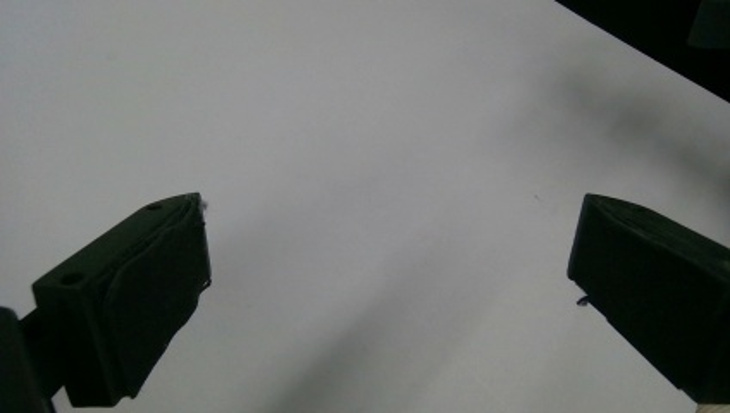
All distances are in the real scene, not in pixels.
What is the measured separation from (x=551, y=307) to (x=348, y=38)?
9.12 inches

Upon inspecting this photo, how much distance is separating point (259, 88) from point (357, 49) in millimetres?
89

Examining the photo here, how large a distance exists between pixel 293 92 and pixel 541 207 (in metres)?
0.173

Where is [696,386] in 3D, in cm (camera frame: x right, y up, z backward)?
(5.6, -3.1, -6.3)

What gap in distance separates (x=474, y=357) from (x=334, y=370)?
0.212ft

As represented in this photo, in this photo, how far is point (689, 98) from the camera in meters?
0.361

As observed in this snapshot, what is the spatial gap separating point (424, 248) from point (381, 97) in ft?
0.380

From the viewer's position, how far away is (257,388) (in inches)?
5.66

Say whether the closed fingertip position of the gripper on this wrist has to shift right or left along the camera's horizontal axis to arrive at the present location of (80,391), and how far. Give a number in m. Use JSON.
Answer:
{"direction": "left", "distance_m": 0.056}

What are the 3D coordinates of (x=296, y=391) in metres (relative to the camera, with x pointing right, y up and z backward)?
(-0.027, -0.073, -0.146)

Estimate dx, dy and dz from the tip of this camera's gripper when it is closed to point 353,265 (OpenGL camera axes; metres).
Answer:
(-0.015, -0.027, -0.071)

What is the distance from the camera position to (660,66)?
1.270 feet

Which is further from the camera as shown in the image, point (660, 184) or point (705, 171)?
point (705, 171)

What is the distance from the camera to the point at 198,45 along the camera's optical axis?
24.5cm

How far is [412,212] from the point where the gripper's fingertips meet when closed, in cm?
9.8

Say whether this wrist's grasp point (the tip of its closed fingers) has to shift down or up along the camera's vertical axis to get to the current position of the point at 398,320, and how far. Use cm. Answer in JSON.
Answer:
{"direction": "down", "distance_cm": 5.1}

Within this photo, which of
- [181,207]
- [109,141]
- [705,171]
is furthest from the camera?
[705,171]

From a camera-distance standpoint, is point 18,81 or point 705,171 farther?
point 705,171

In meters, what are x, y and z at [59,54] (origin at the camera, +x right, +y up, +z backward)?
(-0.176, 0.088, -0.213)

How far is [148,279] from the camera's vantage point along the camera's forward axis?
0.069 m

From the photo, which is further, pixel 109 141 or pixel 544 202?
pixel 544 202

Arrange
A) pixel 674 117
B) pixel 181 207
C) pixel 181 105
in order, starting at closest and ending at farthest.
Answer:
1. pixel 181 207
2. pixel 181 105
3. pixel 674 117

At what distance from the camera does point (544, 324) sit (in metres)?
0.188

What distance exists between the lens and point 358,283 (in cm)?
17.8

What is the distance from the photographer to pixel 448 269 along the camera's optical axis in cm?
19.3

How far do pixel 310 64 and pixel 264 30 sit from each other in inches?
1.83

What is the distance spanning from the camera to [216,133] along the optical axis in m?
0.208
